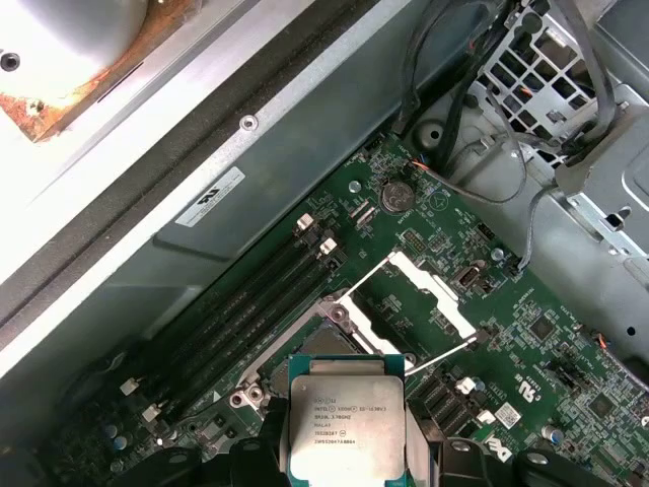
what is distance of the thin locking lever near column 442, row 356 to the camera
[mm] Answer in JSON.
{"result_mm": 247}
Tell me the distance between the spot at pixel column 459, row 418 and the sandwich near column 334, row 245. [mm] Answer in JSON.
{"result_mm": null}
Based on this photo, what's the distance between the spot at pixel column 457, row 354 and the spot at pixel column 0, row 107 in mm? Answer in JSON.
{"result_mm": 353}
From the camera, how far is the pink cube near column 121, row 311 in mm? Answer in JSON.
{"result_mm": null}
